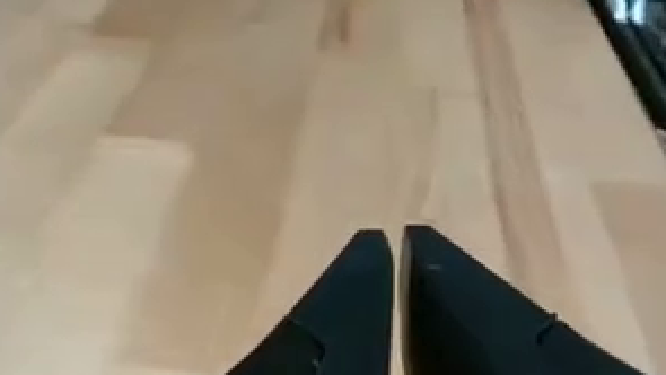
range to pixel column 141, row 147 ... 351 mm.
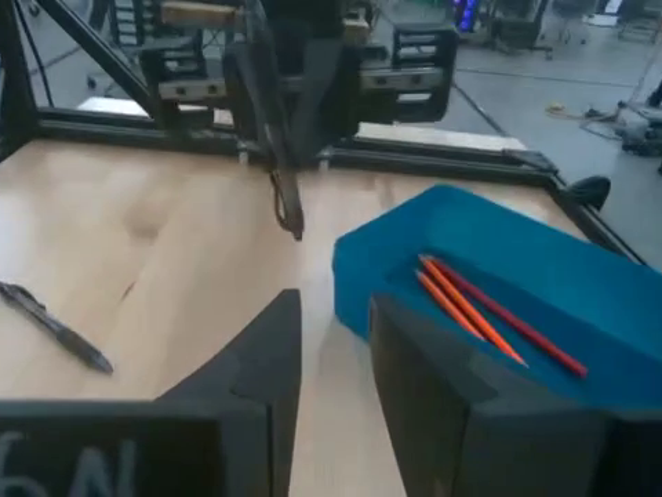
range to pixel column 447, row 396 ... 68 mm.
